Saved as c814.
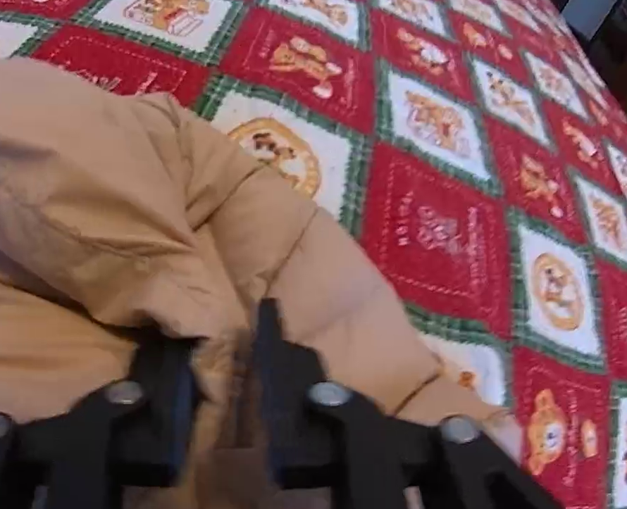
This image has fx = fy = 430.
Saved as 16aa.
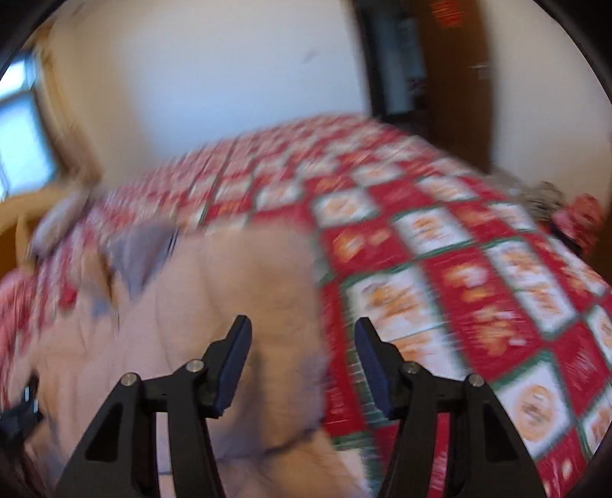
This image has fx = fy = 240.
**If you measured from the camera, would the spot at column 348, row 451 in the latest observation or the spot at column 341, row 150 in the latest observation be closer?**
the spot at column 348, row 451 in the latest observation

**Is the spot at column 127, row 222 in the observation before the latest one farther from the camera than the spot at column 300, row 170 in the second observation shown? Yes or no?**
no

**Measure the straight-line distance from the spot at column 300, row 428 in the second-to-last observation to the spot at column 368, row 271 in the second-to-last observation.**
roughly 3.5 inches

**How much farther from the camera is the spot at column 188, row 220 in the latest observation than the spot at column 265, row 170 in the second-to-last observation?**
10.4 inches

